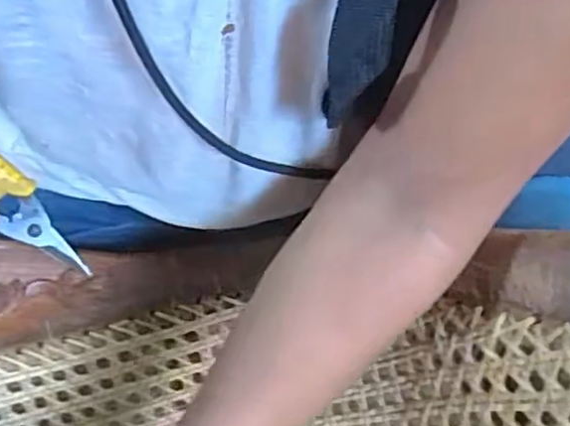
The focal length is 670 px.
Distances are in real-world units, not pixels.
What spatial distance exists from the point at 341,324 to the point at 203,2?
0.156 metres

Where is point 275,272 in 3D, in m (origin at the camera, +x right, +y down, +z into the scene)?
(-0.005, 0.031, 0.346)

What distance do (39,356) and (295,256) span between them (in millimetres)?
237

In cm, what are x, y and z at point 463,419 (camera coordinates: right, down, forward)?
(9.2, 10.7, 34.7)

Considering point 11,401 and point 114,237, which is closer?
point 11,401

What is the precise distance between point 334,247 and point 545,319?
10.0cm

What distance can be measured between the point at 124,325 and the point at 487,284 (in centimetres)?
27.3

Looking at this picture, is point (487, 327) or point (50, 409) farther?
point (50, 409)

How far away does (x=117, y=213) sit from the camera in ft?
1.677

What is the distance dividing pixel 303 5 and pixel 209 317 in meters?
0.268

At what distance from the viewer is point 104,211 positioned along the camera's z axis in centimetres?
50.9

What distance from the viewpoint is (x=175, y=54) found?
294mm

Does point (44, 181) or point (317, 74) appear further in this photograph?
point (44, 181)

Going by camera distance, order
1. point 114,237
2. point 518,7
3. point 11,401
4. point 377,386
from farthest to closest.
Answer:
point 114,237, point 11,401, point 377,386, point 518,7

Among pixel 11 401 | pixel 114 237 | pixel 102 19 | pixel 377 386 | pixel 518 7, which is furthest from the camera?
pixel 114 237

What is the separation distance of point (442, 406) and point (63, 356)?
10.66 inches

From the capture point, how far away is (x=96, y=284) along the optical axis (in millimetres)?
499

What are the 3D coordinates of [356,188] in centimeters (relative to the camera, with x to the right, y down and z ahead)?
(3.6, -1.2, 33.2)

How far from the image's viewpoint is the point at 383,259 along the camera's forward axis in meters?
0.308

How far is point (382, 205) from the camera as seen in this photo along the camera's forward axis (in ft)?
1.038

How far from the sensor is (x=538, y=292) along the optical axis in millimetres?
304

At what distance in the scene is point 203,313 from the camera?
1.598ft

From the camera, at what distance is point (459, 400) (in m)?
0.348
